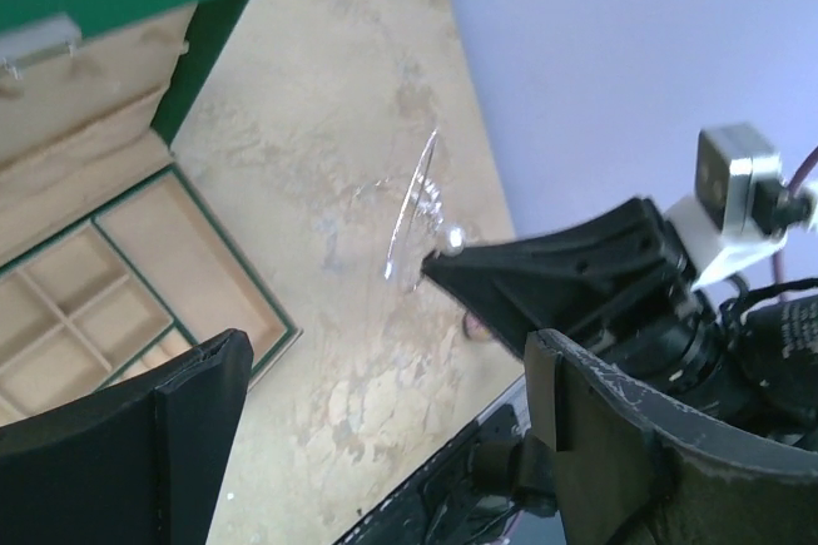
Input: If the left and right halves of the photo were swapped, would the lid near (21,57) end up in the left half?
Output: no
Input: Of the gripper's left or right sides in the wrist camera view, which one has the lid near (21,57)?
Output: left
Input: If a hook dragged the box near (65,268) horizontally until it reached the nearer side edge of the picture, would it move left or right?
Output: left
